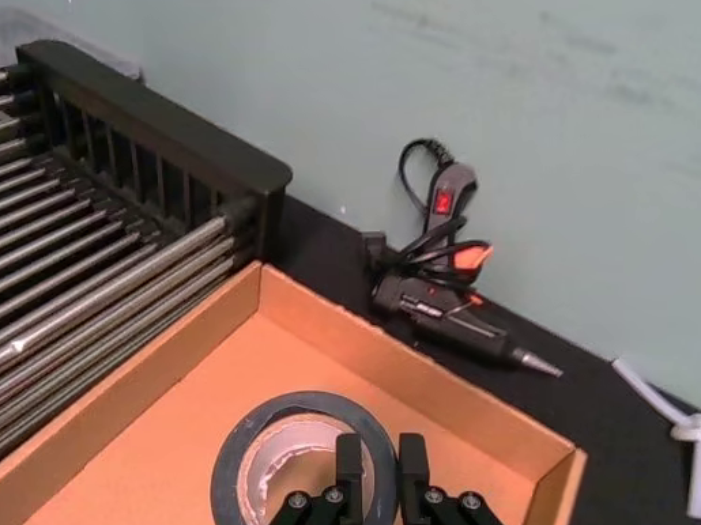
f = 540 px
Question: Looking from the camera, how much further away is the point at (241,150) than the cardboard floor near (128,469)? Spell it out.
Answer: Six centimetres

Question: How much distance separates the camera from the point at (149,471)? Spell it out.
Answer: Twenty-five centimetres

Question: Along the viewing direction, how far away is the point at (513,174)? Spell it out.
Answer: Thirty-two centimetres

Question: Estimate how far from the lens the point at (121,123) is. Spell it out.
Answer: Thirty-three centimetres

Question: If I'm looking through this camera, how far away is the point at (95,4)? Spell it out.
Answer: Forty-five centimetres

